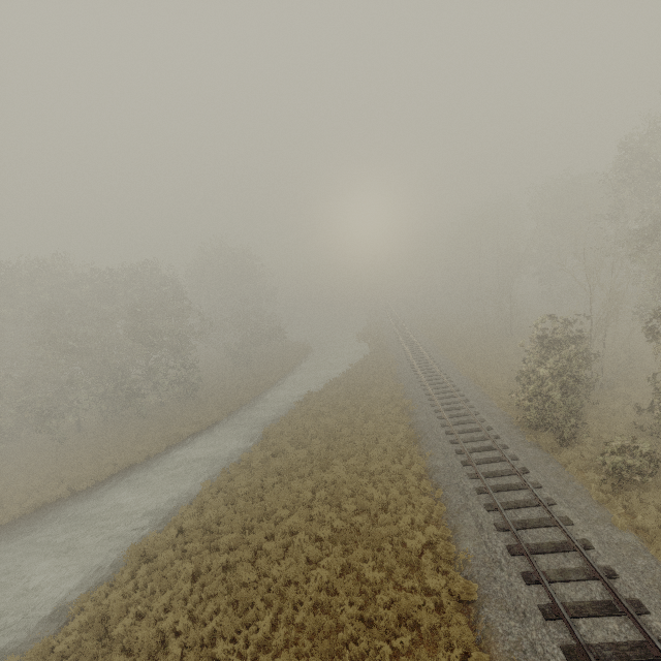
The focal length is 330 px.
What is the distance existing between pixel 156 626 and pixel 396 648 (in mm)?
7556

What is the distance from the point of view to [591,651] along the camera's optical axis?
7.73 m

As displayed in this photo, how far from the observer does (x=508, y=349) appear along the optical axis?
3170 cm

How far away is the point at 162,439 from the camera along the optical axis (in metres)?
25.7

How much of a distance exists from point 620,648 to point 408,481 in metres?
8.72

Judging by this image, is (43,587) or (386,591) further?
(43,587)

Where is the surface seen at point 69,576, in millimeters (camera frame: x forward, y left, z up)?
(14242, 11238, -10615)

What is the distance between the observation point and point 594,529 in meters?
11.1

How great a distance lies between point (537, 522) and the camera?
1154cm

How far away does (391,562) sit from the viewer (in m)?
11.6

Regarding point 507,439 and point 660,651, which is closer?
point 660,651

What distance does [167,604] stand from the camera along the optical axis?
38.2 feet

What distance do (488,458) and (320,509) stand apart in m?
8.14

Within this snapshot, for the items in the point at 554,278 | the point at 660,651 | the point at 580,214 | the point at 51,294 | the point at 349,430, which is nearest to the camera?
the point at 660,651

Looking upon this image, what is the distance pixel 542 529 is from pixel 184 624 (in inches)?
483

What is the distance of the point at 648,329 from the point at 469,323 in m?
33.6

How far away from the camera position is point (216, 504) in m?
16.2

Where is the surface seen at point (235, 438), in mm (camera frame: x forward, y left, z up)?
(24750, 7077, -8082)

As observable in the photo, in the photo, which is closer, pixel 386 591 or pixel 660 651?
pixel 660 651

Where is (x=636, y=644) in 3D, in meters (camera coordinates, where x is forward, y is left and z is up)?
(7.70, -7.13, -7.32)

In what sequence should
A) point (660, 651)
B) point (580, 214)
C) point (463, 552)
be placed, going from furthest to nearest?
point (580, 214)
point (463, 552)
point (660, 651)

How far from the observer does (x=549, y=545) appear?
10.6 m
